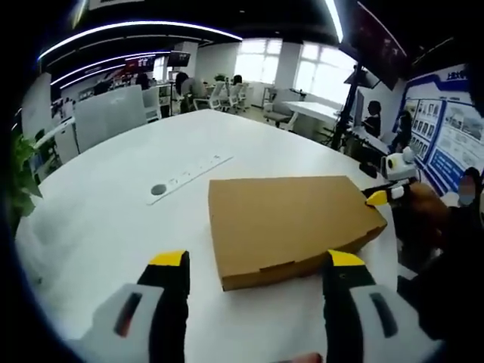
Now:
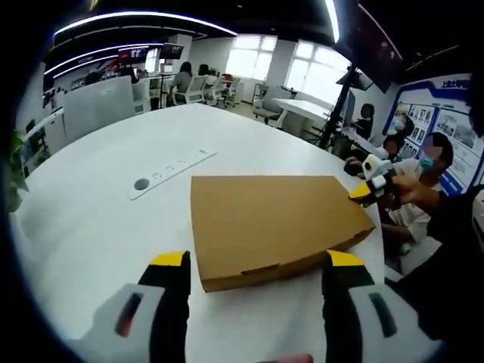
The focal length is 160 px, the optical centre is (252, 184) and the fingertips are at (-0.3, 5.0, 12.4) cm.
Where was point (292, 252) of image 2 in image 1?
[305, 249]
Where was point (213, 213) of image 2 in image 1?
[231, 214]
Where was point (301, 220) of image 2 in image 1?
[315, 219]
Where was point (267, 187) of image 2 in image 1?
[282, 189]
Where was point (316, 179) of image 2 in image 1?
[329, 179]
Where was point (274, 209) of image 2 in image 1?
[289, 209]
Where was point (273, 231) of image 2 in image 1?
[288, 230]
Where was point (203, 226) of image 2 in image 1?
[221, 227]
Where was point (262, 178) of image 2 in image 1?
[278, 180]
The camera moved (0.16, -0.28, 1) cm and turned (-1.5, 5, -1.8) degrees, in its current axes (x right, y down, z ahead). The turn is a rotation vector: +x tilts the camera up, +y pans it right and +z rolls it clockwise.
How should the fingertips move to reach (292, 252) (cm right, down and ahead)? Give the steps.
Match in image 1: (305, 249)
Lens distortion: small
Without the rotation = (305, 249) rotated by (1.5, -5, 1.8) degrees = (288, 244)
Disparity in y = 244 - 252 = -8 px, too small to triangulate
Depth ≈ 16.7 cm
Right of the camera ≈ 4.6 cm
Down from the camera ≈ 7.8 cm
From the fingertips = (right, down, depth) - fingertips = (4.6, 7.8, 16.7) - (-0.3, 5.0, 12.4) = (4.9, 2.8, 4.3) cm
Would the fingertips close on that exact spot? no
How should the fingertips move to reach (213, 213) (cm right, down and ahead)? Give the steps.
Match in image 1: (231, 214)
Lens distortion: small
Without the rotation = (231, 214) rotated by (1.5, -5, 1.8) degrees = (216, 209)
Disparity in y = 209 - 213 = -4 px, too small to triangulate
Depth ≈ 18.8 cm
Right of the camera ≈ -4.7 cm
Down from the camera ≈ 3.6 cm
From the fingertips = (right, down, depth) - fingertips = (-4.7, 3.6, 18.8) - (-0.3, 5.0, 12.4) = (-4.4, -1.4, 6.4) cm
Would the fingertips close on that exact spot? no
